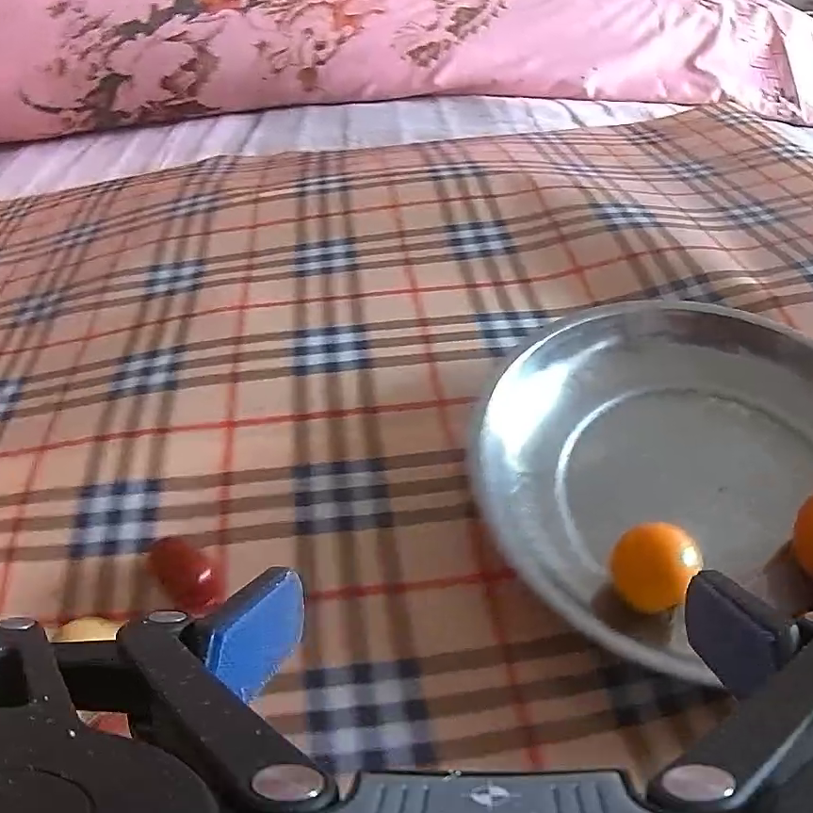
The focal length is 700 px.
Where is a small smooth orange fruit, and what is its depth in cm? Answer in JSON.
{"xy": [653, 567], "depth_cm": 23.6}
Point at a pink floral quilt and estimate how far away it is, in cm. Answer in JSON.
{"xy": [347, 21], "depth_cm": 70.0}
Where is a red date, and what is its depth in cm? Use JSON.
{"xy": [186, 567], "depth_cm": 23.0}
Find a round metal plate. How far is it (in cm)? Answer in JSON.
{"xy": [724, 340], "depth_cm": 34.7}
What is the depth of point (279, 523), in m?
0.267
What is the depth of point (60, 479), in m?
0.273
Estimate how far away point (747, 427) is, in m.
0.327
